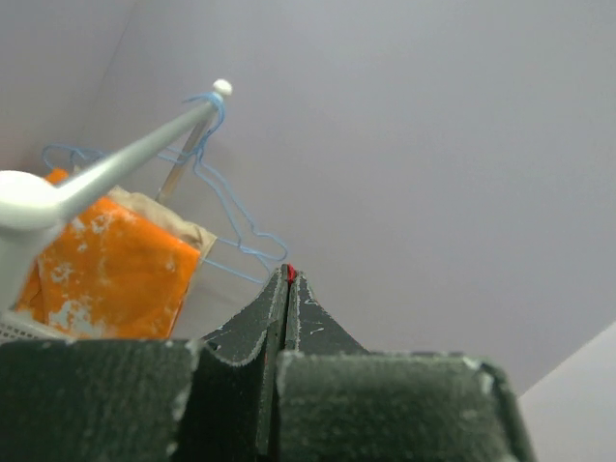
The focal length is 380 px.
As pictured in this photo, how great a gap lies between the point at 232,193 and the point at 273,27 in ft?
0.983

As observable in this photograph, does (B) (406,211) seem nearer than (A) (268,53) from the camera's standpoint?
No

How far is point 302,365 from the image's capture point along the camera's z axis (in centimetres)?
3.2

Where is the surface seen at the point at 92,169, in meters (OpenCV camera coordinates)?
(-0.129, -0.037, 0.224)

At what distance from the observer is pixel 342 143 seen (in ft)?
2.281

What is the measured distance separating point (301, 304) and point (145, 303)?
0.576 m

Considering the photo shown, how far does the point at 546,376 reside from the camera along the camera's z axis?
96.4 cm

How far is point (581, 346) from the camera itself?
929 millimetres

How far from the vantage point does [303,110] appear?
66.9 centimetres

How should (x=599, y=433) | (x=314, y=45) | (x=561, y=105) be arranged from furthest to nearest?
(x=599, y=433) > (x=561, y=105) > (x=314, y=45)

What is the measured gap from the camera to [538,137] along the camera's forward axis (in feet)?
2.260

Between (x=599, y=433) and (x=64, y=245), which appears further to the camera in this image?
(x=599, y=433)

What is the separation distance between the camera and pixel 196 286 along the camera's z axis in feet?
2.705

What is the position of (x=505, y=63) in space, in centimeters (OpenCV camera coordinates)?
(33.1, -28.1, 63.1)

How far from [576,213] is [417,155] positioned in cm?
36.0

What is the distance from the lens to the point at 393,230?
0.776 m

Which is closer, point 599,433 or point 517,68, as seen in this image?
point 517,68

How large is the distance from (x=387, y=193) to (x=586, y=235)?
0.437m

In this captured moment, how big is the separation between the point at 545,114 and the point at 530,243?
26.8 cm

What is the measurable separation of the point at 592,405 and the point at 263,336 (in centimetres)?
107.6

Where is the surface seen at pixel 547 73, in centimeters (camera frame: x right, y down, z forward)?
(40.8, -26.7, 63.9)

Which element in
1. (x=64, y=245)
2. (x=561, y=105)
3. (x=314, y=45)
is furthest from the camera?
(x=561, y=105)

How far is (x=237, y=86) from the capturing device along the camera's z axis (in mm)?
650
